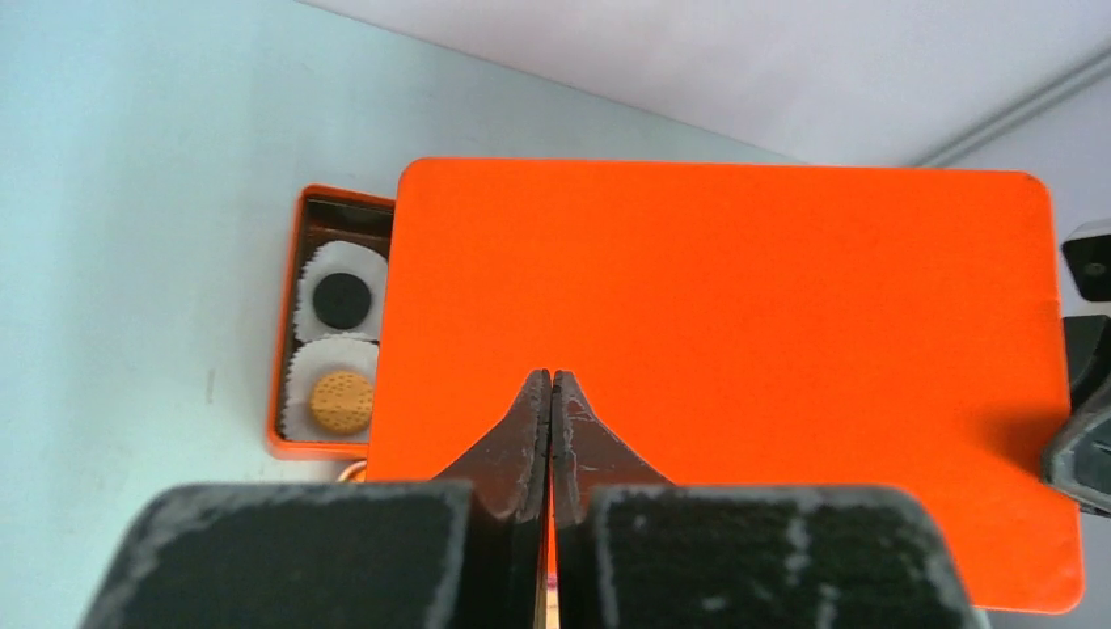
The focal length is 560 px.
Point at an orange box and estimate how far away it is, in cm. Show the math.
Location: (797, 315)
Edges: (378, 366), (1067, 394)
Size in pixels = √((1067 - 378)² + (394 - 366)²) = 690 px
Actual size ≈ 30.7 cm
Depth = focal length × actual size / size in pixels = 560 × 30.7 / 690 = 24.9 cm
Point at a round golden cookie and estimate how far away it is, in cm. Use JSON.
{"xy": [341, 400], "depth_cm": 42.0}
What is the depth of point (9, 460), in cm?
33.5
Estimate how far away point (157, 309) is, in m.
0.398
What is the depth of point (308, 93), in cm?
51.3
